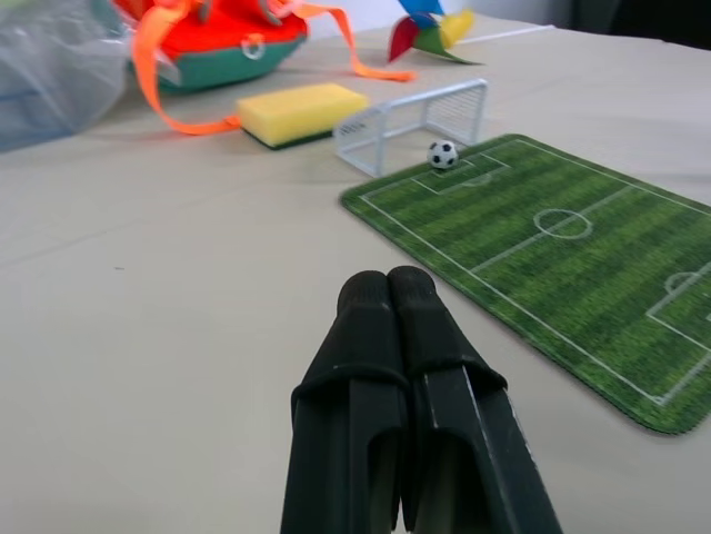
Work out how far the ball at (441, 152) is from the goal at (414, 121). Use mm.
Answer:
84 mm.
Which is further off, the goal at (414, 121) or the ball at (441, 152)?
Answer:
The goal.
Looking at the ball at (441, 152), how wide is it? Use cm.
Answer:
2.2 cm.
